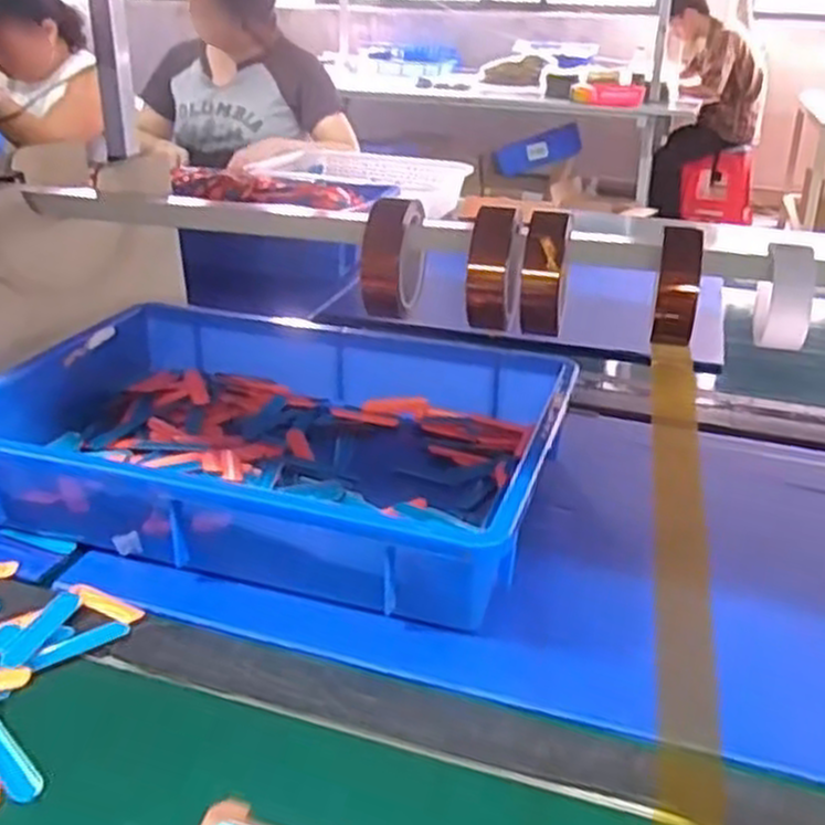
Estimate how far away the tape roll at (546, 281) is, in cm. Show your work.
Opposite edges: (548, 209), (538, 336)
Physical size ≈ 10.4 cm
Size in pixels = √((548 - 538)² + (336 - 209)²) = 127 px
Focal length ≈ 870 px
Distance = focal length · physical size / size in pixels = 870 · 10.4 / 127 = 71.2 cm
